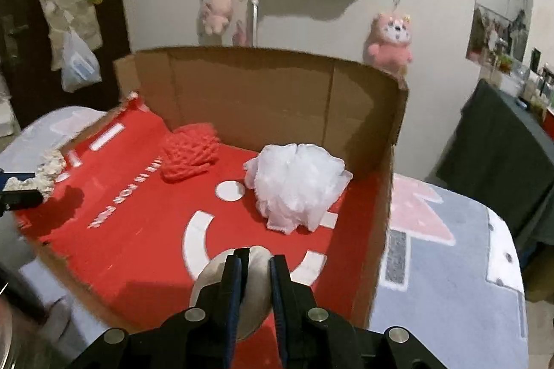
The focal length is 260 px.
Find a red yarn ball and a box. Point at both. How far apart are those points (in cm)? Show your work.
Red yarn ball: pixel (190, 156), depth ~ 29.1 cm
Box: pixel (276, 95), depth ~ 28.0 cm
Difference in the image plane ~ 11.9 cm
Depth difference = 29.1 - 28.0 = 1.1 cm
Total distance = sqrt(difference in the image plane**2 + depth difference**2) = sqrt(11.9**2 + 1.1**2) = 12.0 cm
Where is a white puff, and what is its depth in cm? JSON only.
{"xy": [295, 187], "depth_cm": 22.5}
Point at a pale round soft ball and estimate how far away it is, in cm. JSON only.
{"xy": [251, 291], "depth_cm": 10.8}
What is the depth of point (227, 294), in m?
0.084
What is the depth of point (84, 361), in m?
0.048
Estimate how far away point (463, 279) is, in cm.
19.7
